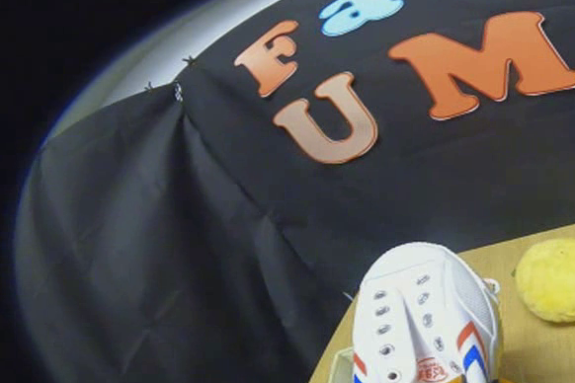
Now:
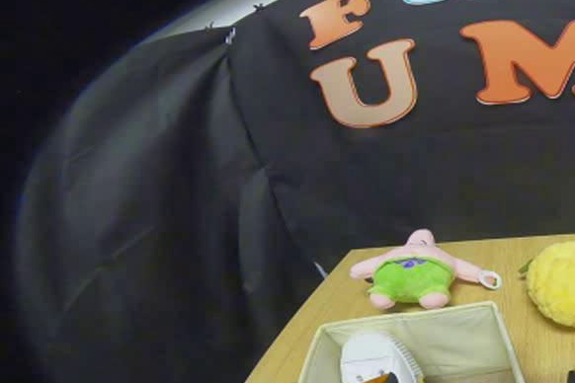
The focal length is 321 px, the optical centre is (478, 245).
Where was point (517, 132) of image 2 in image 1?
[491, 141]
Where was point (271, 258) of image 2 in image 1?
[297, 296]
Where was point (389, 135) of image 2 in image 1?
[368, 165]
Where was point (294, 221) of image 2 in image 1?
[313, 260]
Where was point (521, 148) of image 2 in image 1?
[498, 155]
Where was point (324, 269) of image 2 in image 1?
[351, 297]
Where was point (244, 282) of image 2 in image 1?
[277, 323]
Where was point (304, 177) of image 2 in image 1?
[312, 219]
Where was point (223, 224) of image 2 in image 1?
[248, 275]
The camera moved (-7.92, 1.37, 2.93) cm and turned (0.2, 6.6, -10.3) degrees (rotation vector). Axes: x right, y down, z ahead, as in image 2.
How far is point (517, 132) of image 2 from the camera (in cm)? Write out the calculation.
Match in image 1: (491, 141)
Lens distortion: too large to triangulate
Depth ~ 55.2 cm
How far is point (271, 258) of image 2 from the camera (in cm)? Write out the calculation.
Match in image 1: (297, 296)
Lens distortion: too large to triangulate
Depth ~ 65.6 cm
